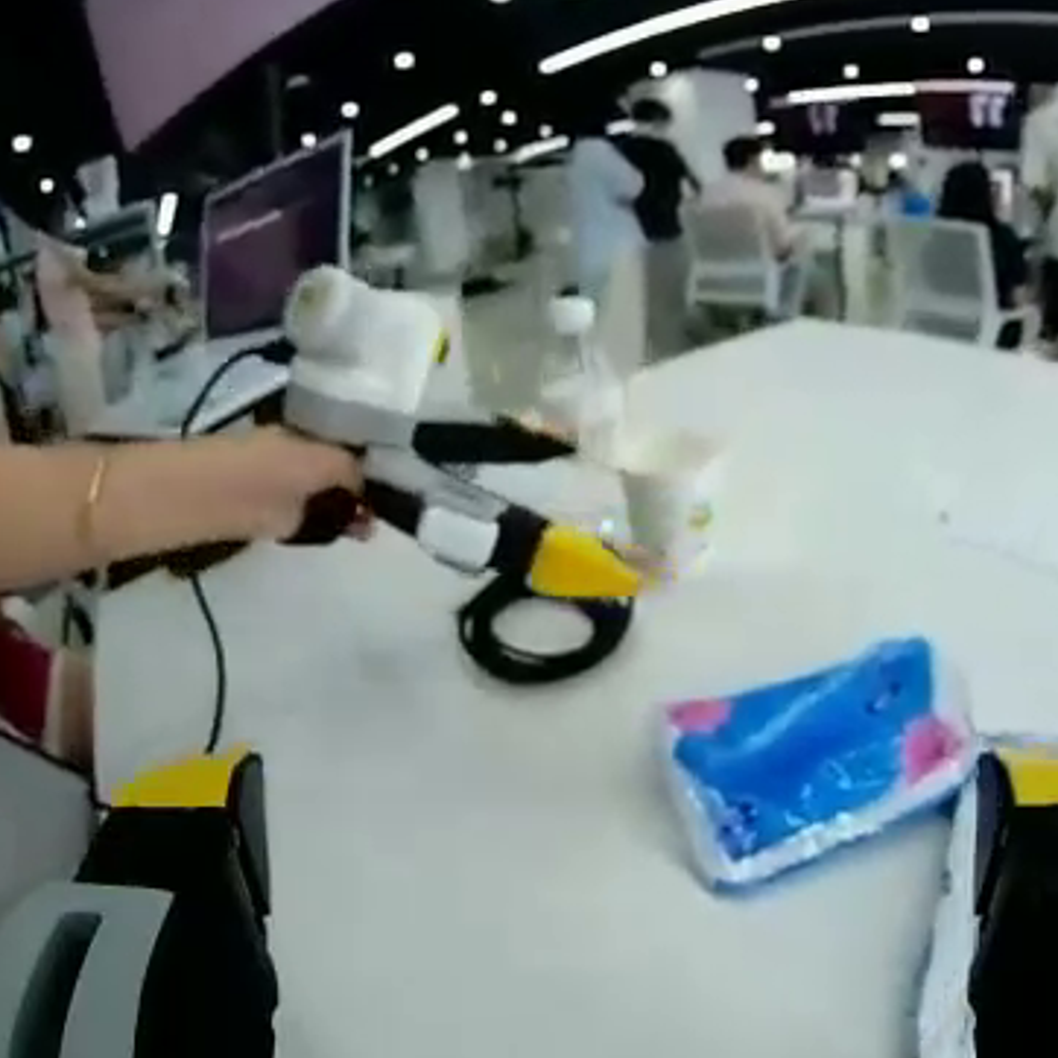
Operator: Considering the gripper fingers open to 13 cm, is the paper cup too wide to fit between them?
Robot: no
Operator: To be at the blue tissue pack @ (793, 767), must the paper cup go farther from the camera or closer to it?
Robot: closer
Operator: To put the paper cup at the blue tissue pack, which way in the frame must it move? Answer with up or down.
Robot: down
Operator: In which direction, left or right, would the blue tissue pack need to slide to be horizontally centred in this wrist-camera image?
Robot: left
